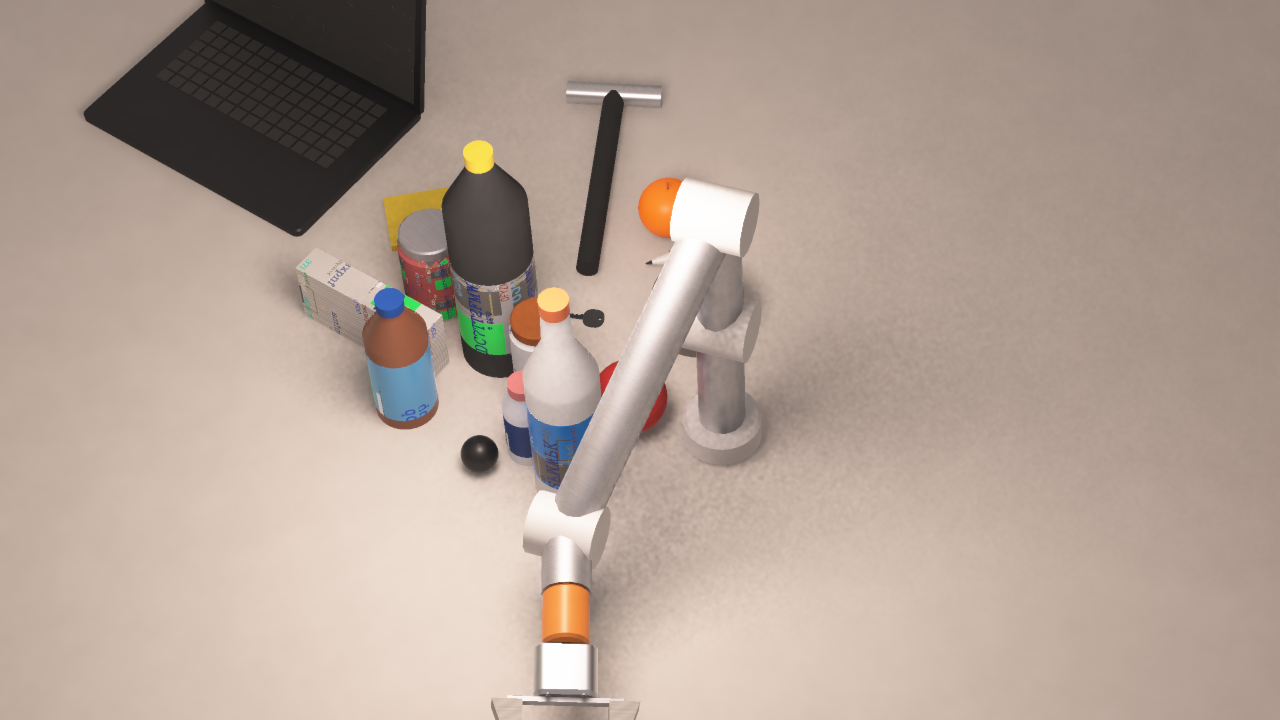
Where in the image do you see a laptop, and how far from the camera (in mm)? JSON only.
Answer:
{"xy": [275, 99], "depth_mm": 3129}

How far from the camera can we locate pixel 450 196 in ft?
8.872

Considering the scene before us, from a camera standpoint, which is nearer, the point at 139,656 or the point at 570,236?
the point at 139,656

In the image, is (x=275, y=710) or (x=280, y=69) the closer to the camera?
(x=275, y=710)

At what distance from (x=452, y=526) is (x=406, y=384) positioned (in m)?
0.155

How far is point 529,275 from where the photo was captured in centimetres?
278.2

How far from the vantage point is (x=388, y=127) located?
3.096 meters

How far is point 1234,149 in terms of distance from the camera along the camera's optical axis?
9.968ft

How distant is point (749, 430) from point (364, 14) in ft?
2.292

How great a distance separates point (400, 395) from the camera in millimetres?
2794

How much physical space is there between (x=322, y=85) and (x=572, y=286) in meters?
0.426

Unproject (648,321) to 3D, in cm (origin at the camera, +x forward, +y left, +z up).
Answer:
(254.7, -0.8, 3.7)

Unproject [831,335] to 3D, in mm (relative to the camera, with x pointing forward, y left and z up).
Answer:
(2896, -207, 26)

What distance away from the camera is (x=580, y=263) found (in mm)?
2944

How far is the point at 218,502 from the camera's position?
9.162 feet

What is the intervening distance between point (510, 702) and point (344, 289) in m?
0.563

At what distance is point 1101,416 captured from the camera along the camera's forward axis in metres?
2.815

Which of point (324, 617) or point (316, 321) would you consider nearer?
point (324, 617)
